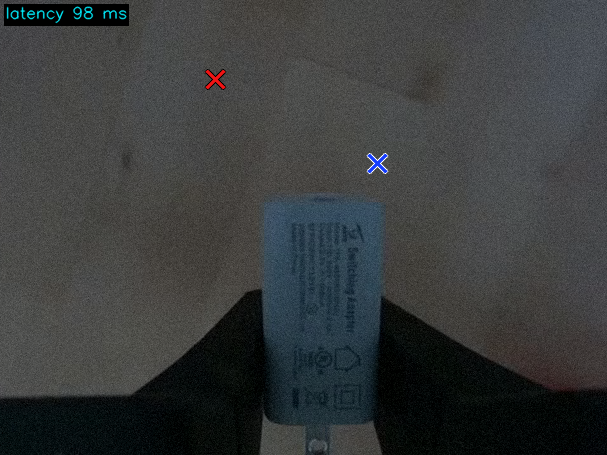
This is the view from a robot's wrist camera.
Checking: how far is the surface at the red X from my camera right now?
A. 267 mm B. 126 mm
B
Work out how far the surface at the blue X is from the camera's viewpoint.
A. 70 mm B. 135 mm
B
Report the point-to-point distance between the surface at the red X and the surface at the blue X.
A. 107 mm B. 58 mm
B
